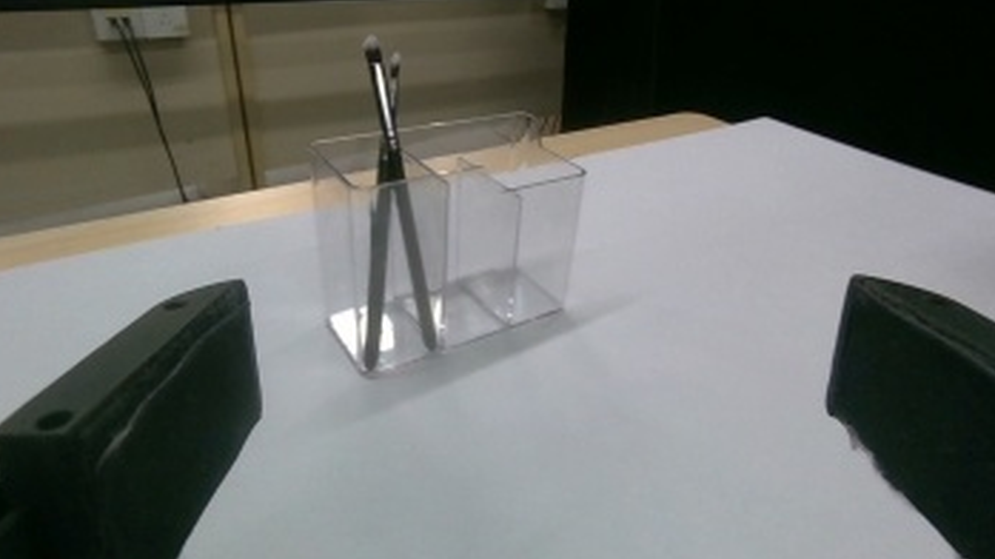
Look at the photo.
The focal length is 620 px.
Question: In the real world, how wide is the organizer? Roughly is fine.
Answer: 13 centimetres

